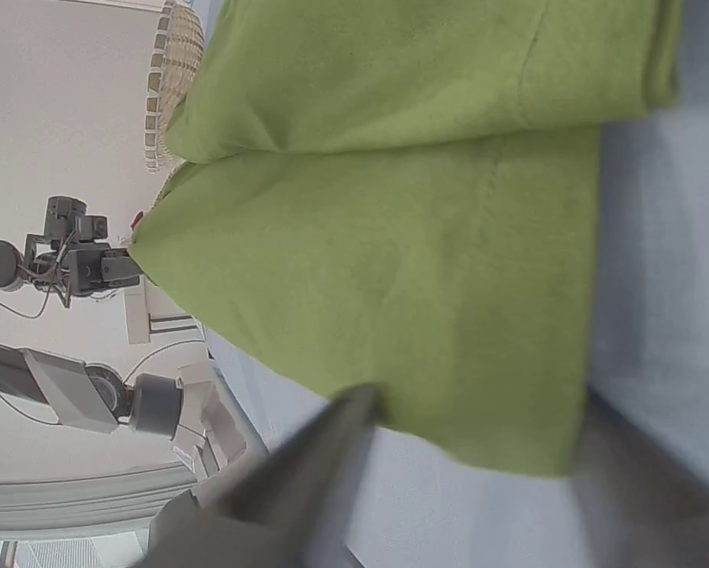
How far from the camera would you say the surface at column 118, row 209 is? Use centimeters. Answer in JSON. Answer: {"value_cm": 305.6}
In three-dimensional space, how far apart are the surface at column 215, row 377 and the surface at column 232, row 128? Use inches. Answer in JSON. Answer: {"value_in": 16.3}
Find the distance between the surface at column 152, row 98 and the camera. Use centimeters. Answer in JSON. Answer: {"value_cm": 48.5}
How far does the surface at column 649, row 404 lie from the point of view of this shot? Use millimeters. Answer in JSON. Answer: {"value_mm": 66}
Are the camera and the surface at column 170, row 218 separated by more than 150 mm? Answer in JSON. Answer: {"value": true}
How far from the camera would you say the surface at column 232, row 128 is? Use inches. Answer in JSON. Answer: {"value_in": 8.8}
